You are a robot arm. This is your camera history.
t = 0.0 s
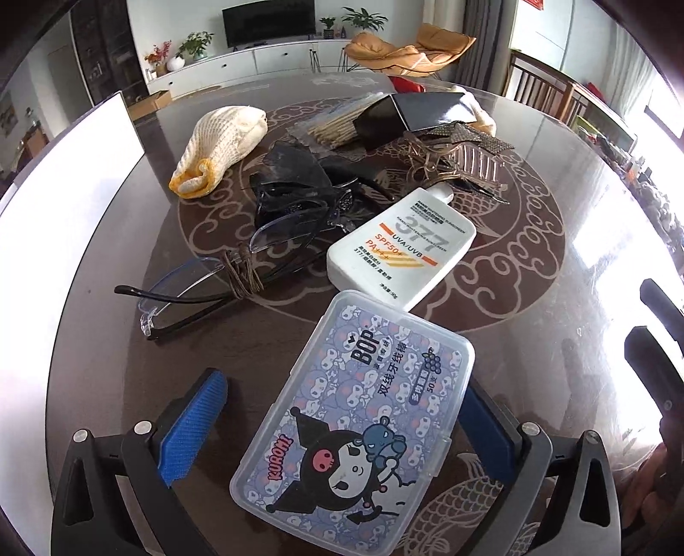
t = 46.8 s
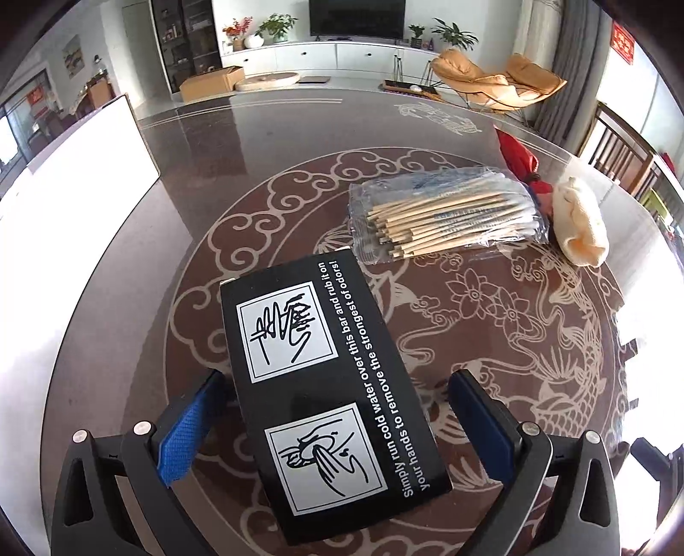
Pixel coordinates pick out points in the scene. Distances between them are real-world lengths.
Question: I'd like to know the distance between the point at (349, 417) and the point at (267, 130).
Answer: around 27.9 cm

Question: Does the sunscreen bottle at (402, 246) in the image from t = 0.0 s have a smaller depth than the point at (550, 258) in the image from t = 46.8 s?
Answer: yep

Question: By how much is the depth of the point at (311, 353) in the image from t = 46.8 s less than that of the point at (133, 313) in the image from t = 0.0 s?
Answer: 4.6 cm

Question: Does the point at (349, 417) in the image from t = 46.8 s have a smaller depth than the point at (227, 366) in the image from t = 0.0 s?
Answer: yep

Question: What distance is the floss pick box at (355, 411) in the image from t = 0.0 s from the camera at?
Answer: around 7.7 cm

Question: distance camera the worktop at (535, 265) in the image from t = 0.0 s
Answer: around 14.6 cm

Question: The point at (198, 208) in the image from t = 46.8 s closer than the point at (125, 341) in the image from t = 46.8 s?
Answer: nope

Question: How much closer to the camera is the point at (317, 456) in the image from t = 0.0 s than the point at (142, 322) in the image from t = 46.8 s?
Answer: 5.9 cm

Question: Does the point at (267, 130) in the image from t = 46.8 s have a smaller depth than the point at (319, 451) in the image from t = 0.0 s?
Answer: nope

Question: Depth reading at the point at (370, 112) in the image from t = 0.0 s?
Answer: around 16.7 cm

